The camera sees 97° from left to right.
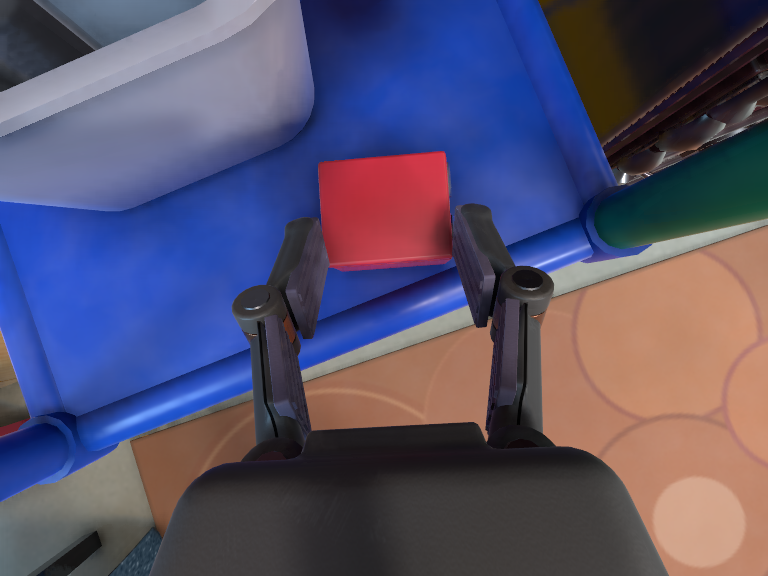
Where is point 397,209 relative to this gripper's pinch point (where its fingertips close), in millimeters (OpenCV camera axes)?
(4, -22, 21)

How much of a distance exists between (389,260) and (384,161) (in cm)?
4.6

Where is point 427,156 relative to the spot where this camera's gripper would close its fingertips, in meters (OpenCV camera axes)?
(0.018, -0.047, 0.021)

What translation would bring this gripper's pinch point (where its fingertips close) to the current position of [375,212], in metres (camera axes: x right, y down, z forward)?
(-0.006, -0.021, 0.022)

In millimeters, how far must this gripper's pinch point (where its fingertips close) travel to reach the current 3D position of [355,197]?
39

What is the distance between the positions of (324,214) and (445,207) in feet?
0.182

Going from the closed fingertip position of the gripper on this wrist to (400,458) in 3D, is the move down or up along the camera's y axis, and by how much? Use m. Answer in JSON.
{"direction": "down", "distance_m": 0.041}

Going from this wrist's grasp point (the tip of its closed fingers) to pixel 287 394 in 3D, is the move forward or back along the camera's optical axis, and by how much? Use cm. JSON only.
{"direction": "back", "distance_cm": 5.6}

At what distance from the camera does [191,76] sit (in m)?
0.110

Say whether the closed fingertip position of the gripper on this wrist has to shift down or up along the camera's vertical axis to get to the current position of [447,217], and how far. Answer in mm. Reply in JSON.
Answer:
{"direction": "up", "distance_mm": 18}

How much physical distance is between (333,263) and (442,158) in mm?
69

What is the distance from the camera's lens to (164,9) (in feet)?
0.466

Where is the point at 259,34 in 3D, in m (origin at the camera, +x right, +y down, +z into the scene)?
(-0.039, -0.079, 0.107)

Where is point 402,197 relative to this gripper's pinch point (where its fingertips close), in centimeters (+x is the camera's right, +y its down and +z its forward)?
(0.6, -2.8, 2.1)

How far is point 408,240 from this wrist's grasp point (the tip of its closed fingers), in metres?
0.024

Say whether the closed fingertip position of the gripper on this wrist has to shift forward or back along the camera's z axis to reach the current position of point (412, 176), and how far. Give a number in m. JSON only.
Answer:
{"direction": "forward", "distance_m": 0.021}

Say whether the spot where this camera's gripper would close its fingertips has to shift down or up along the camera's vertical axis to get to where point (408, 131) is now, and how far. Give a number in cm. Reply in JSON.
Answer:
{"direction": "up", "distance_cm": 7.2}

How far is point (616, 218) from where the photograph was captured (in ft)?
0.513

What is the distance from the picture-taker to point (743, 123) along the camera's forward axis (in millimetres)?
350

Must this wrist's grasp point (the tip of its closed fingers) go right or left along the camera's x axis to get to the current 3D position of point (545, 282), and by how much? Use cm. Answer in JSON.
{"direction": "right", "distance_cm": 4.4}
